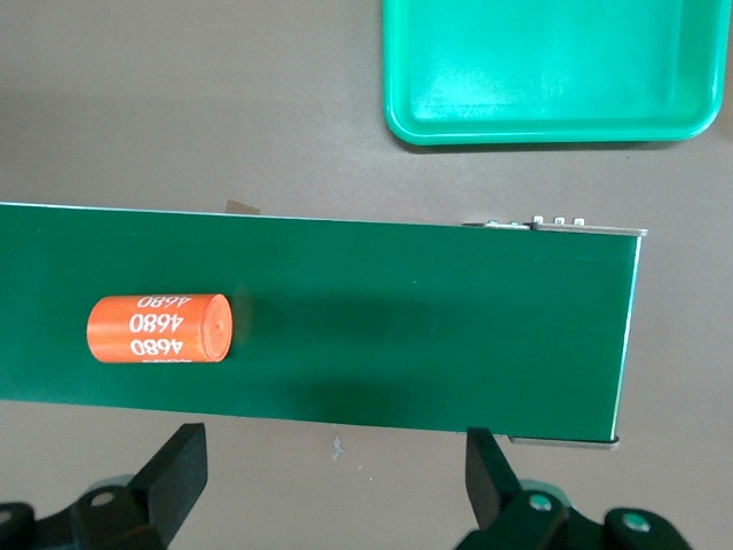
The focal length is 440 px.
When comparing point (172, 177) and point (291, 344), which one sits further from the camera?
point (172, 177)

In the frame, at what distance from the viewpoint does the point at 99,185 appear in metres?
0.383

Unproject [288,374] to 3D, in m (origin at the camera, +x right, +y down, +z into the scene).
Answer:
(-0.059, 0.070, 0.322)

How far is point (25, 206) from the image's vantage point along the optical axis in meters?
0.315

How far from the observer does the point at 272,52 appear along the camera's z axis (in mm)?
361

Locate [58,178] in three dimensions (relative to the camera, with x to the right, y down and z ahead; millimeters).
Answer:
(-271, -86, 384)

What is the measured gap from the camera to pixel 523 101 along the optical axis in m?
0.356

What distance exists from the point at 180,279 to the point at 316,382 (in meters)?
0.123

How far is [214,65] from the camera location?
365 mm

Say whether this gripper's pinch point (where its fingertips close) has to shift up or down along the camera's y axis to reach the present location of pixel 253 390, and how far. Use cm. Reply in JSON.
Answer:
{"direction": "down", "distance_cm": 2.3}

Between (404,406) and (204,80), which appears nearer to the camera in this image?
(404,406)

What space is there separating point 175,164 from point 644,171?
39.2 centimetres

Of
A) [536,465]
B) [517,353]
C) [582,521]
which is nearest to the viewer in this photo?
[582,521]

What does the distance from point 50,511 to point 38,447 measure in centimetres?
6.6

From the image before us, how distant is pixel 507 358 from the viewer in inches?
12.38

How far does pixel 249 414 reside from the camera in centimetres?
32.7

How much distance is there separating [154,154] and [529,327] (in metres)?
0.335

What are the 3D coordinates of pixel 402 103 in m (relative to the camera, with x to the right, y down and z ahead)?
(0.026, -0.137, 0.349)

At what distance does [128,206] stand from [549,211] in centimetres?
36.0

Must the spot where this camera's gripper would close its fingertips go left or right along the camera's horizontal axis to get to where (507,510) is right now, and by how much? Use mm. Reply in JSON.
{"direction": "right", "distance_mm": 43}

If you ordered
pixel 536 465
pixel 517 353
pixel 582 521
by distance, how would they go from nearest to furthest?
pixel 582 521, pixel 517 353, pixel 536 465

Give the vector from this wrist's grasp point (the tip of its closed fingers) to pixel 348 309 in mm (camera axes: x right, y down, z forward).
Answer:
(-4, -36, 150)

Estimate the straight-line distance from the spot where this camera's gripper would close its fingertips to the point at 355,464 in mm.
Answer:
267

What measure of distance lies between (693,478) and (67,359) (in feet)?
1.751

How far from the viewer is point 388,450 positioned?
40.3 centimetres

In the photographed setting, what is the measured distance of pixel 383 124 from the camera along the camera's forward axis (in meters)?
0.365

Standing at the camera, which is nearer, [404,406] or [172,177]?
[404,406]
